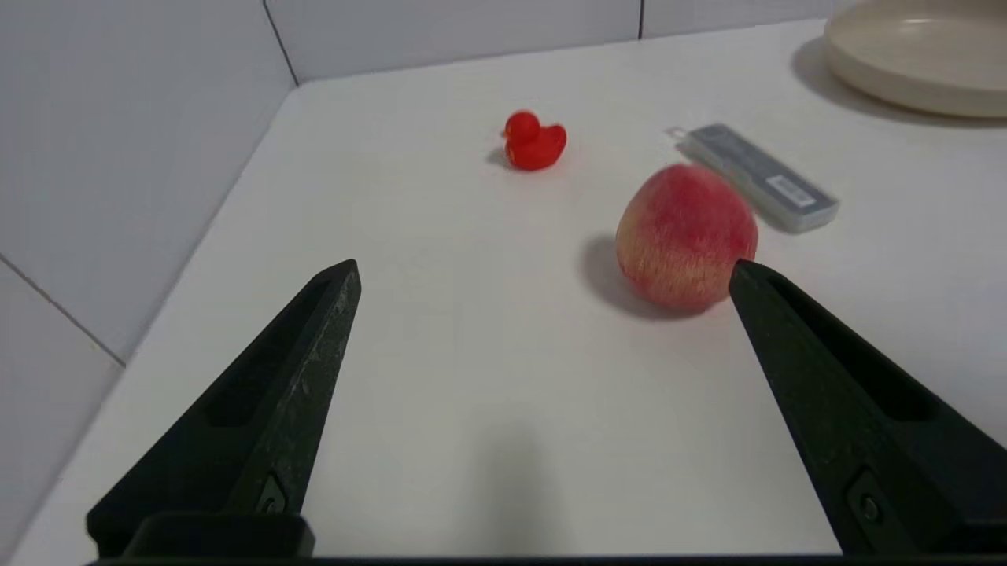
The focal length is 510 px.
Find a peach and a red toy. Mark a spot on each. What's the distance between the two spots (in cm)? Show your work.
Peach: pixel (687, 234), depth ~ 25.5 cm
Red toy: pixel (536, 142), depth ~ 40.0 cm
Gap in the image plane ~ 10.7 cm
Depth gap = 40.0 - 25.5 = 14.5 cm
Distance = sqrt(gap in the image plane**2 + depth gap**2) = sqrt(10.7**2 + 14.5**2) = 18.0 cm
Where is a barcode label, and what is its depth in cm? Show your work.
Location: (781, 183)
Opposite edges: (773, 177), (810, 205)
Size in the image = sqrt((810 - 773)**2 + (205 - 177)**2) = 46 px
True size ~ 3.2 cm
Distance from the camera = focal length * true size / size in the image = 510 * 3.2 / 46 = 35.5 cm
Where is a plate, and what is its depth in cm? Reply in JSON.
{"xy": [917, 49], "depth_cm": 46.3}
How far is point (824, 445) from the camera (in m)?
0.085
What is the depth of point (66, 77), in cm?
29.6
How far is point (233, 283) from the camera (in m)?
0.362
